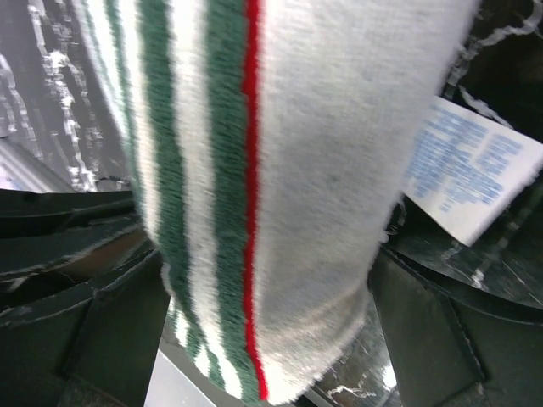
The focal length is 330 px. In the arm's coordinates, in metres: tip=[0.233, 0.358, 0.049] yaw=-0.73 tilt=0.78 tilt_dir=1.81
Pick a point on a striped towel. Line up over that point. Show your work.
Striped towel: at (266, 114)
Where the gripper would land: (316, 219)
Offset right in the picture: about 0.034 m (measured in the arm's xy plane; from this camera angle, the point appears left of the landing spot)
Offset up in the picture: about 0.070 m
Picture right, in the arm's axes = (cos(yaw), sin(yaw)) = (cos(-0.73), sin(-0.73)) = (0.745, -0.667)
Picture up, in the arm's axes = (-sin(yaw), cos(yaw)) = (0.667, 0.745)
Move = offset right * picture right + offset up * picture up = 0.034 * (0.745, -0.667) + 0.070 * (0.667, 0.745) = (0.072, 0.029) m
Target = tip + move = (0.233, 0.358) + (0.072, 0.029) = (0.305, 0.387) m
Distance to move = sqrt(0.072^2 + 0.029^2) = 0.078 m
Lined up already (within 0.02 m)? 0.078 >= 0.02, so no
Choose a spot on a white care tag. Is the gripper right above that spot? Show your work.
White care tag: at (472, 164)
Where the gripper would land: (316, 219)
Offset right in the picture: about 0.064 m
Offset up in the picture: about 0.044 m
Picture right, in the arm's axes = (cos(yaw), sin(yaw)) = (cos(-0.73), sin(-0.73)) = (0.745, -0.667)
Picture up, in the arm's axes = (-sin(yaw), cos(yaw)) = (0.667, 0.745)
Move = offset right * picture right + offset up * picture up = 0.064 * (0.745, -0.667) + 0.044 * (0.667, 0.745) = (0.077, -0.010) m
Target = tip + move = (0.233, 0.358) + (0.077, -0.010) = (0.310, 0.348) m
Distance to move = sqrt(0.077^2 + (-0.010)^2) = 0.078 m
Lined up (within 0.02 m)? 0.078 >= 0.02, so no
